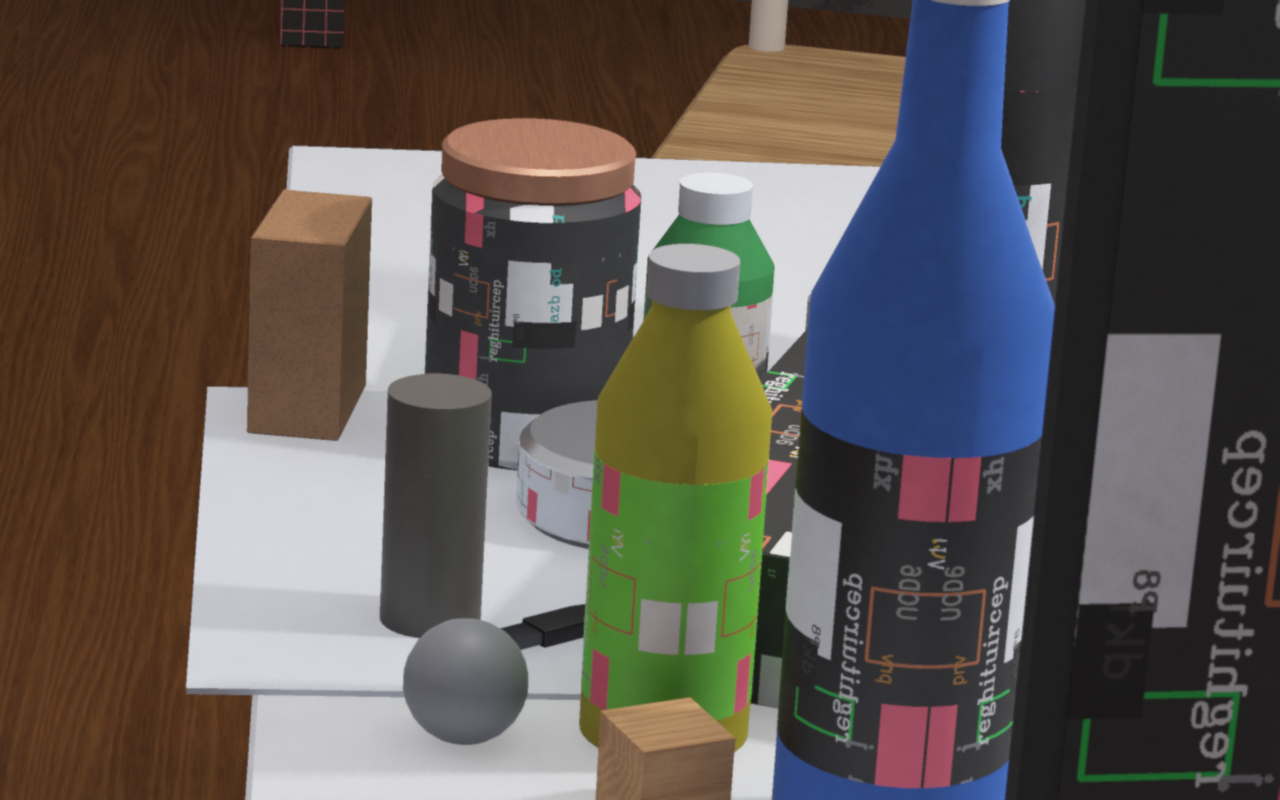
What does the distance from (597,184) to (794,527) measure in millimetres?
333

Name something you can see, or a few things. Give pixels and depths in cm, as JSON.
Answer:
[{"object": "jar", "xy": [532, 266], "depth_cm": 143.7}, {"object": "plug", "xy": [549, 627], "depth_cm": 130.8}]

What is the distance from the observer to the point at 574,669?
1.29 meters

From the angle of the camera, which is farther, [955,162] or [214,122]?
[214,122]

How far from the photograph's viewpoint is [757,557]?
3.991 ft

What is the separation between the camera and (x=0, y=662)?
9.119 feet

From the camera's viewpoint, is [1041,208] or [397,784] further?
[1041,208]

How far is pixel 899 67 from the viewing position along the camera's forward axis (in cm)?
280.9

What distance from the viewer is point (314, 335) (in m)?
1.48

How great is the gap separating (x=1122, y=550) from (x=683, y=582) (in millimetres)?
461

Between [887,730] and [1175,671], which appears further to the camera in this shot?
[887,730]

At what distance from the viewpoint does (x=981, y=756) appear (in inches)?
44.73

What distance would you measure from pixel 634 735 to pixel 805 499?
0.345ft

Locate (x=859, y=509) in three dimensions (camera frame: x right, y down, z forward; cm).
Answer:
(6.7, 3.3, 110.5)

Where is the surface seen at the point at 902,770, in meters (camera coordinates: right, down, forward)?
(0.082, 0.115, 1.128)

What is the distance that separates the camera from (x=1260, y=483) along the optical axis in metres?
0.75

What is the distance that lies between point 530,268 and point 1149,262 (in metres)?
0.73

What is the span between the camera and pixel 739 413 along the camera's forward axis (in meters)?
1.19
